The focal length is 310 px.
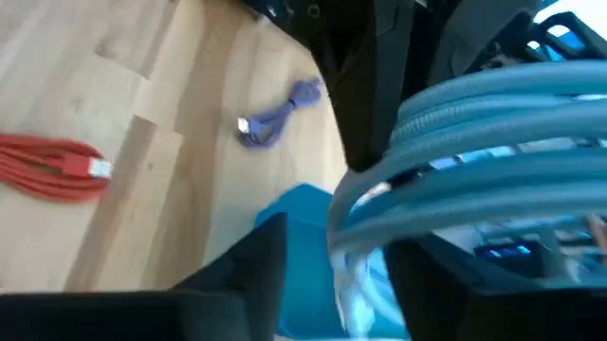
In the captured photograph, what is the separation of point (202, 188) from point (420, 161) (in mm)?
241

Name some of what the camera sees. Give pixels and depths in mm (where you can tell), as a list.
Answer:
- coil (465, 142): 68 mm
- teal bin (299, 213): 294 mm
- small purple cable (277, 117)

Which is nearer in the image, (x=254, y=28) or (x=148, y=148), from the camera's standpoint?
(x=148, y=148)

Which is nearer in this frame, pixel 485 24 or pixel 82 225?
pixel 485 24

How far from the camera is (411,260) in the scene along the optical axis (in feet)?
0.265

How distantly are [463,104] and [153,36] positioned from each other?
30.9cm

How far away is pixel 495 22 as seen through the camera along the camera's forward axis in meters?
0.102

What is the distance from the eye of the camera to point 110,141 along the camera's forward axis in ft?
0.785

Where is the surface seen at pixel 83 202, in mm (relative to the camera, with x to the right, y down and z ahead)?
(-160, 22, 216)

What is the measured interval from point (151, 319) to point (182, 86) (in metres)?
0.298

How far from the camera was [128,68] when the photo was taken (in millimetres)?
266

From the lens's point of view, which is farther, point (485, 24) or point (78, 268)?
point (78, 268)

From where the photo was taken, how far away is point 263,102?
362 millimetres

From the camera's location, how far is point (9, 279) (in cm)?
18.0

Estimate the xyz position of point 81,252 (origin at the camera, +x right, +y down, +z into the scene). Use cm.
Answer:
(-15.5, 5.5, 20.6)

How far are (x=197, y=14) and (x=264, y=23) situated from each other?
0.096 m

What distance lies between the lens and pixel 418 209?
7.2cm

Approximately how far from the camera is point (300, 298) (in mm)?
310
